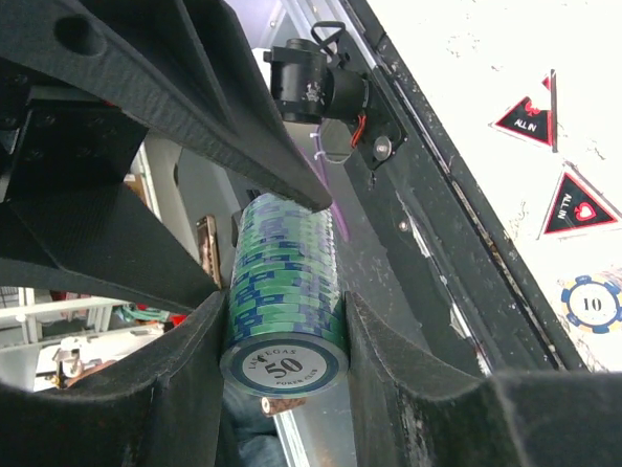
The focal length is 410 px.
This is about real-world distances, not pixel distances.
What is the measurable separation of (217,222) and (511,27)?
1.791ft

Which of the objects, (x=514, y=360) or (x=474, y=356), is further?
(x=474, y=356)

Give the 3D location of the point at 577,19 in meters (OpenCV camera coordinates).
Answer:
(0.216, -0.173, 0.335)

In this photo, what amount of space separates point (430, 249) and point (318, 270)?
0.368 m

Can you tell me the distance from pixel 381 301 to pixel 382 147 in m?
0.198

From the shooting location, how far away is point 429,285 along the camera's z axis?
472 millimetres

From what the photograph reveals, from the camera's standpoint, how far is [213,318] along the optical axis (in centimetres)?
11.1

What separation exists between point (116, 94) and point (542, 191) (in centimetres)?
36.9

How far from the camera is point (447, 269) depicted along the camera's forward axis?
0.454 metres

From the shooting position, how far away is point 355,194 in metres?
0.570

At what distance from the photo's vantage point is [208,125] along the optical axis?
102mm

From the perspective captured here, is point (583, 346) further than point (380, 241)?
No

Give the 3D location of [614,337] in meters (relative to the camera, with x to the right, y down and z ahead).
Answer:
(0.242, 0.083, 0.324)

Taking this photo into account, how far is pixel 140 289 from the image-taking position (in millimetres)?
142

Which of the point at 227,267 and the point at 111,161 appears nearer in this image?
the point at 111,161

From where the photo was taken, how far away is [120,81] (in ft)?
0.299

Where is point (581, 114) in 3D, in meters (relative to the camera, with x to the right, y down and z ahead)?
(0.221, -0.097, 0.335)

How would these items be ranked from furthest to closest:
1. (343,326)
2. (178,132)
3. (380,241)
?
1. (380,241)
2. (343,326)
3. (178,132)

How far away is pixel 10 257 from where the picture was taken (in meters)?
0.125

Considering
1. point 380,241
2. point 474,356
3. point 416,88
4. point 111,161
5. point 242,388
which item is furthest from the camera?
point 380,241

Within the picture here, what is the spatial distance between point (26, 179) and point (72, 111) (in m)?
0.030

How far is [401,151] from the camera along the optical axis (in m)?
0.500

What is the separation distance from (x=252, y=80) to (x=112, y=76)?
0.163 feet
